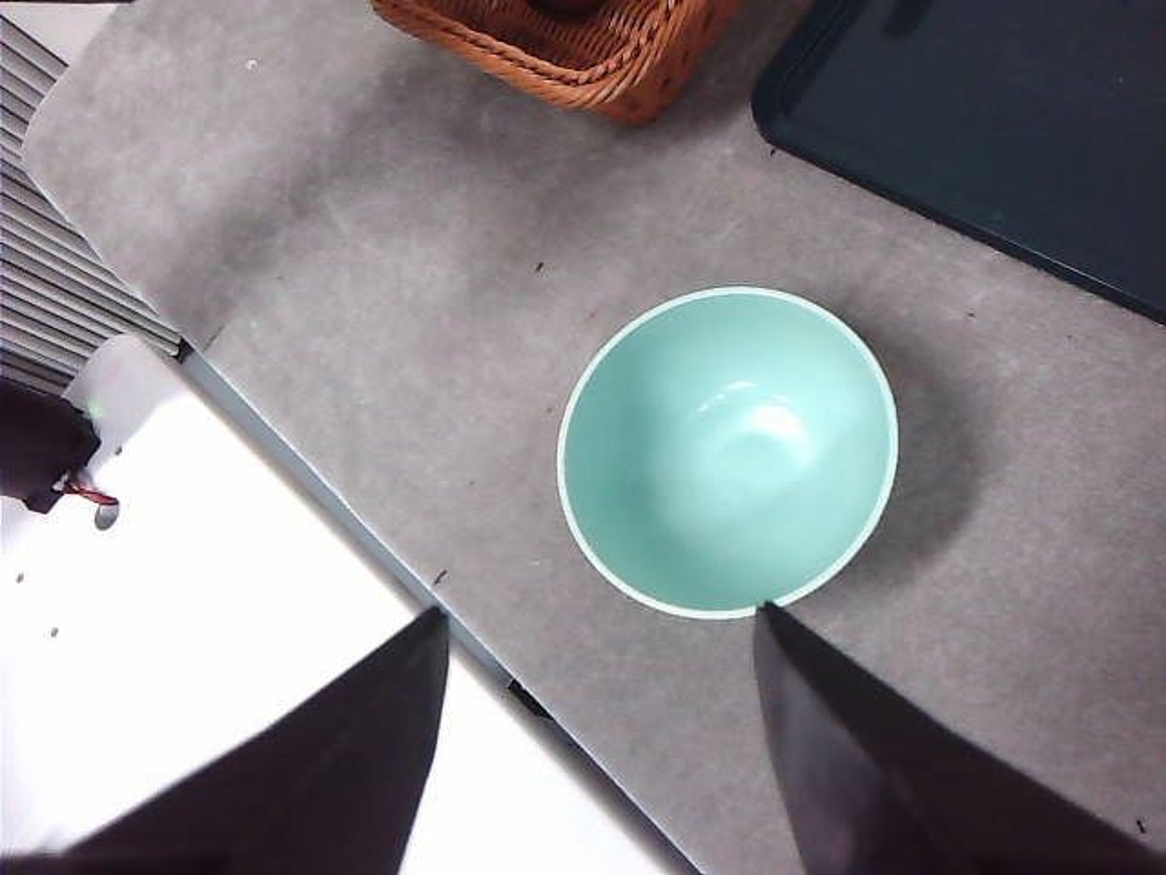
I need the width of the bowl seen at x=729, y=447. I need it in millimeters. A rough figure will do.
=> 114 millimeters
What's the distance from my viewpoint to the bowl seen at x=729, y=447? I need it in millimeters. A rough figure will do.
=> 336 millimeters
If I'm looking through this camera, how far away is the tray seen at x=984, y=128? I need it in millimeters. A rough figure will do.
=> 336 millimeters
